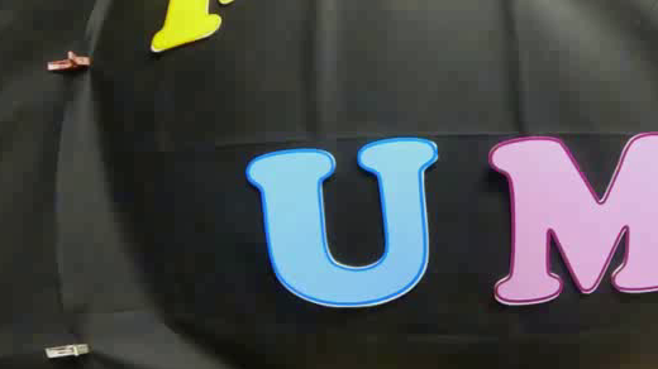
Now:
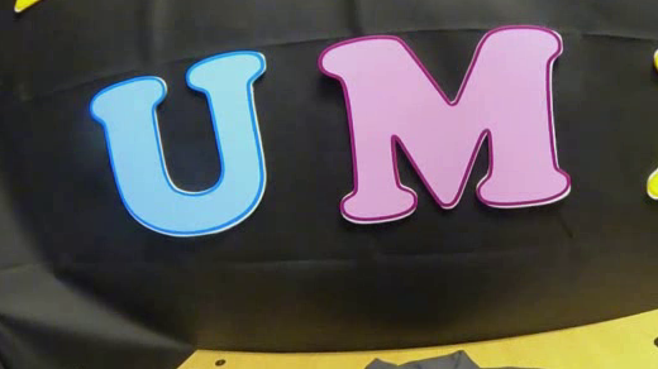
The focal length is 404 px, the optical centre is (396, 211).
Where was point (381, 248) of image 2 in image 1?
[521, 325]
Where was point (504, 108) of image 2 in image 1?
[642, 207]
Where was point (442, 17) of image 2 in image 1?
[592, 120]
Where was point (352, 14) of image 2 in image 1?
[517, 113]
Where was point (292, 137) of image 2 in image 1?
[457, 221]
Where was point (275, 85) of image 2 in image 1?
[443, 173]
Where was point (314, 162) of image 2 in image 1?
[472, 246]
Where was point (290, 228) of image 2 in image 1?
[441, 304]
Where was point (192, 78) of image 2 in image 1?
[364, 159]
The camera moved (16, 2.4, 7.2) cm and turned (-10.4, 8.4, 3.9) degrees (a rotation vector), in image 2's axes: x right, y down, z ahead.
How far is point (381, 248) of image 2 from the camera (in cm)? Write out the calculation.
Same point in image 1: (521, 325)
Lens distortion: too large to triangulate
Depth by eye ≈ 66.0 cm
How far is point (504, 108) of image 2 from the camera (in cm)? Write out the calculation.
Same point in image 1: (642, 207)
Lens distortion: too large to triangulate
Depth by eye ≈ 57.4 cm
